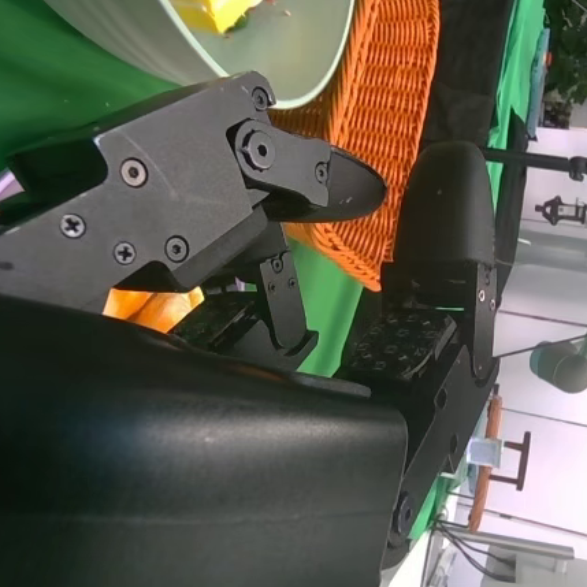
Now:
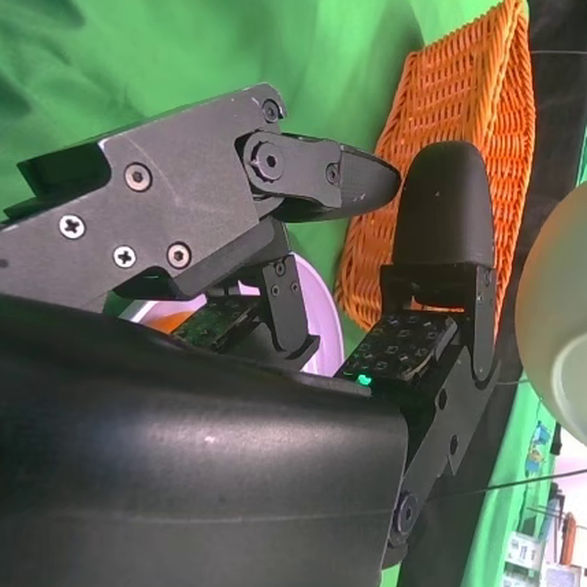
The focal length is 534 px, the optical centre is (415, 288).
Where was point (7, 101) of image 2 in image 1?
out of view
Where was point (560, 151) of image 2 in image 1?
[484, 43]
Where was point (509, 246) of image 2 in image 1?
[415, 138]
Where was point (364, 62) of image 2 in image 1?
out of view
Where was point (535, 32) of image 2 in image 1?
out of view
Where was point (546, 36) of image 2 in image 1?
out of view
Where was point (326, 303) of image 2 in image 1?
hidden
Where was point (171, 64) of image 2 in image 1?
out of view
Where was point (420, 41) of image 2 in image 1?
out of view
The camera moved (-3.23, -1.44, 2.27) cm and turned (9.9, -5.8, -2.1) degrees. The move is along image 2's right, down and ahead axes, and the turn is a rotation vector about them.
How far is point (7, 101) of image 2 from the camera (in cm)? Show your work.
Match in image 1: out of view, so can't triangulate
Depth by eye ≈ 15.4 cm
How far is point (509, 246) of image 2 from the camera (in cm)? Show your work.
Match in image 1: (415, 138)
Lens distortion: small
Without the rotation = (415, 138) rotated by (-9.9, 5.8, 2.1) degrees = (472, 234)
Shift in x = 472 - 509 = -37 px
Pixels from centre = 472 - 415 = 57 px
Depth = (focal length * move right - pixels from centre * move ahead) / shift = (534 * (-3.23) - 57 * 2.27) / (-37) = (-1724.82 - 129.39) / (-37) = -1854.21 / (-37) = 50.1 cm
